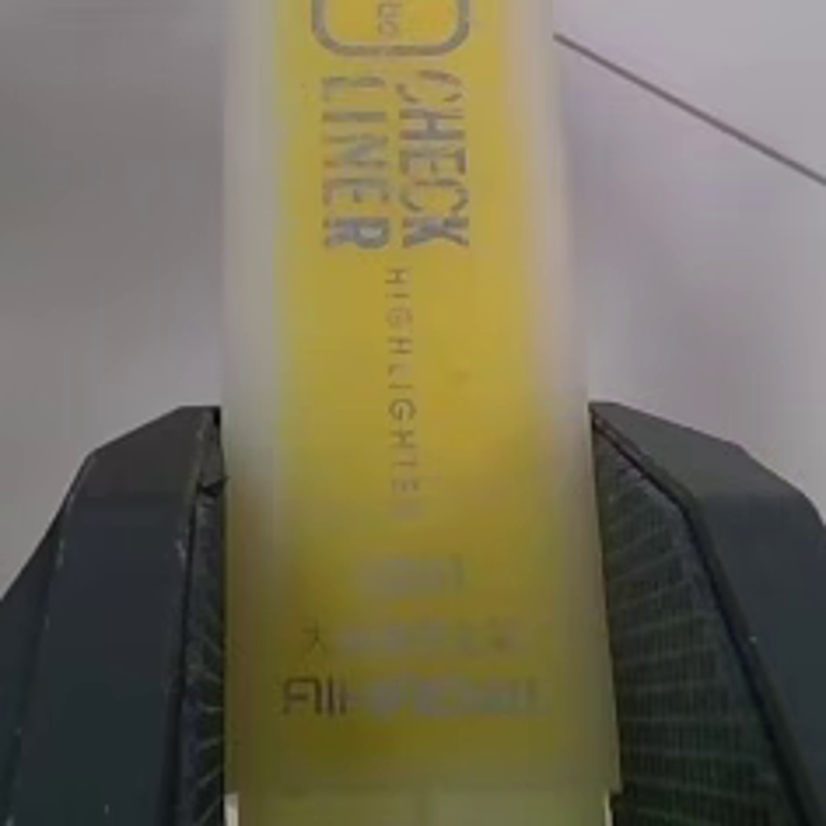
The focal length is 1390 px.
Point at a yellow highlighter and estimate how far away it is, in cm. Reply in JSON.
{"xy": [407, 155], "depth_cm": 9.8}
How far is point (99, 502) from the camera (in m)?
0.08
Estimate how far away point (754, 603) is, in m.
0.07
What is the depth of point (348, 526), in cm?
8.7
